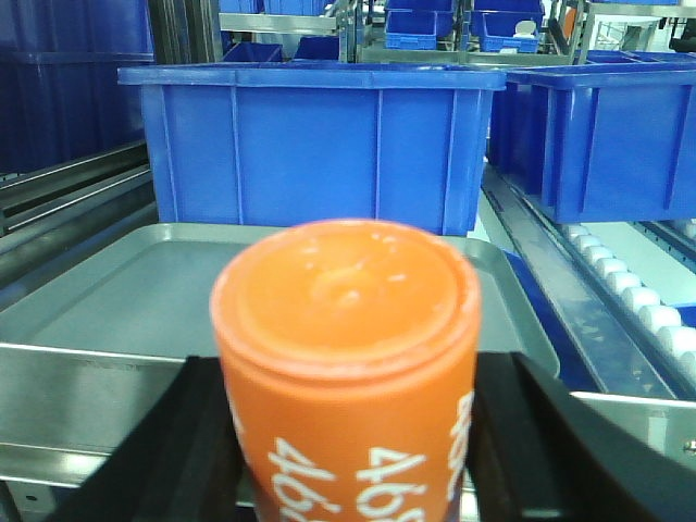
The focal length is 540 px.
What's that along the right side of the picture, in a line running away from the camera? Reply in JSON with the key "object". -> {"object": "a row of small white rollers set in a metal track"}
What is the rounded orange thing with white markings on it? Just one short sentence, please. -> It's an orange cylinder-like object with a rounded top and white printed characters, though I can't tell exactly what it is.
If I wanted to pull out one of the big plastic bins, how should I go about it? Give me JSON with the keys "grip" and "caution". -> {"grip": "hold it under the protruding rim on opposite sides", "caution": "check how heavy it is first, and keep it level in case there is something inside"}
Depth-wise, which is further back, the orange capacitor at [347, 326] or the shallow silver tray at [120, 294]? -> shallow silver tray
